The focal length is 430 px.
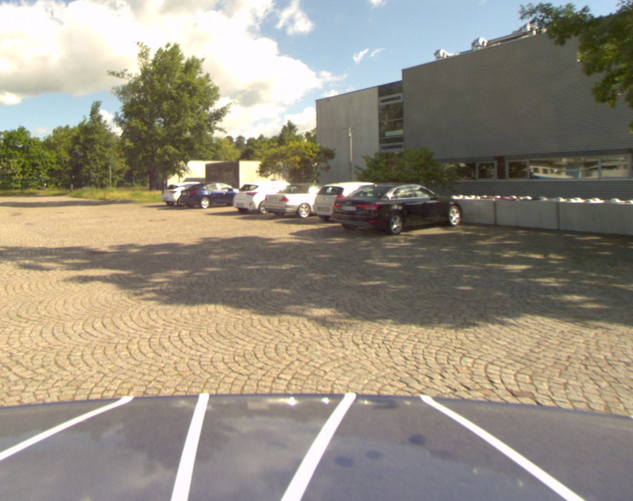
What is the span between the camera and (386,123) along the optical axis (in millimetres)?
32022

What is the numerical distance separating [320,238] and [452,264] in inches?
169

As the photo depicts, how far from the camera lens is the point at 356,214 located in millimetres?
12685

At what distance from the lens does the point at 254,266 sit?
942 cm

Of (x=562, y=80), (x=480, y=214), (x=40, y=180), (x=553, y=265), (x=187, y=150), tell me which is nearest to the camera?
(x=553, y=265)

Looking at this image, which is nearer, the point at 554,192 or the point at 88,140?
the point at 554,192

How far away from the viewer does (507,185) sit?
2643 cm

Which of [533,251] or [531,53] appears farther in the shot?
[531,53]

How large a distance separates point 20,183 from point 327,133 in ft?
176

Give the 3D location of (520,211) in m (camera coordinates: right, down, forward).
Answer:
(5.78, -1.29, 14.92)

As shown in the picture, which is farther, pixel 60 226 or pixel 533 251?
pixel 60 226

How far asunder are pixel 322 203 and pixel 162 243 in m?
6.20

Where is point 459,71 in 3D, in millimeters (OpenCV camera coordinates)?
(8052, -10583, 26981)

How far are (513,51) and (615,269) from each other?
1923 centimetres

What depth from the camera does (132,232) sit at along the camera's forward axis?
1411 cm

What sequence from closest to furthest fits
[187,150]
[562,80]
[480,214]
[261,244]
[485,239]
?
[261,244] → [485,239] → [480,214] → [562,80] → [187,150]

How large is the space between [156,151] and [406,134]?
17.3 meters

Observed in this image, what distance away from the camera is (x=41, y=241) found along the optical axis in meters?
12.2

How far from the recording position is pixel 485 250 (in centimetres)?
1173

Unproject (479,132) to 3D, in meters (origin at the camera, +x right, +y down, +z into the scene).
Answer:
(8.79, -6.80, 26.89)

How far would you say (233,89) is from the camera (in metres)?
31.5

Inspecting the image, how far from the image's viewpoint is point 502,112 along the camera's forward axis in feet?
84.9

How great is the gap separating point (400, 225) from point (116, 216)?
13.6 m
